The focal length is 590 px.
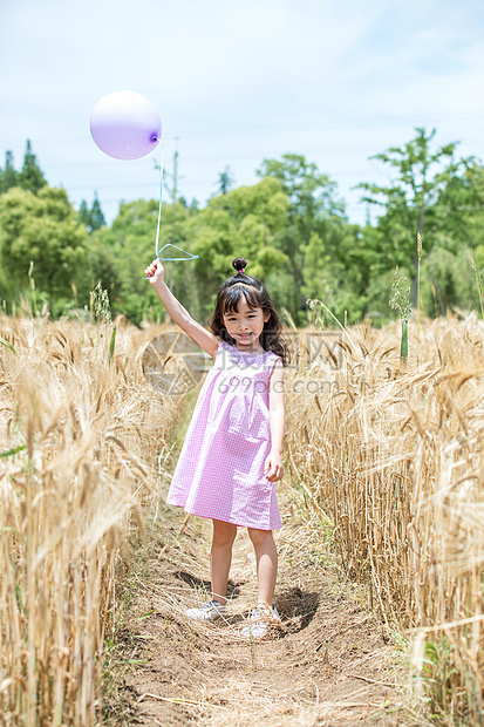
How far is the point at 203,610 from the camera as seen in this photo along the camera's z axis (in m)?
2.27

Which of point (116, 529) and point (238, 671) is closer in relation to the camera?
point (116, 529)

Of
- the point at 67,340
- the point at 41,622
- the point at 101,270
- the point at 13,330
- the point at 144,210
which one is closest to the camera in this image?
the point at 41,622

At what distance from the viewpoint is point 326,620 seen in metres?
2.16

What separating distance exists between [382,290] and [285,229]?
9.92 metres

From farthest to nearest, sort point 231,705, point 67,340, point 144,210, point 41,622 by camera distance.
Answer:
point 144,210, point 67,340, point 231,705, point 41,622

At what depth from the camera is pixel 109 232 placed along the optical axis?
52438mm

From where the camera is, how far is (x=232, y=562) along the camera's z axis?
298 centimetres

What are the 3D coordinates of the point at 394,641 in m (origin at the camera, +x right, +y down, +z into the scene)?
(0.48, 0.87, 1.85)

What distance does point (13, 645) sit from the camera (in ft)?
4.06

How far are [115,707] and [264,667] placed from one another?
0.59 meters

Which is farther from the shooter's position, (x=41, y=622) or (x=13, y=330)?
(x=13, y=330)

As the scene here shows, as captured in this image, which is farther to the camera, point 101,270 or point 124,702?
point 101,270

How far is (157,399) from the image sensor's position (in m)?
3.10

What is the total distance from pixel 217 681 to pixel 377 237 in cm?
1619

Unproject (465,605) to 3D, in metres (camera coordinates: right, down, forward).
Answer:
(0.49, 0.53, 1.30)

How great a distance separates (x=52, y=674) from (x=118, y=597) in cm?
87

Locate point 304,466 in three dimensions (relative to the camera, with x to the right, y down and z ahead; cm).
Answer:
(35, 57, 331)

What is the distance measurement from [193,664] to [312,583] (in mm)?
773

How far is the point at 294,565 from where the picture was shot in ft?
9.05

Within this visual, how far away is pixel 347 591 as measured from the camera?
228 cm

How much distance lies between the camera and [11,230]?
68.1ft

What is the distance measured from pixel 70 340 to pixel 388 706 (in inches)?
82.4
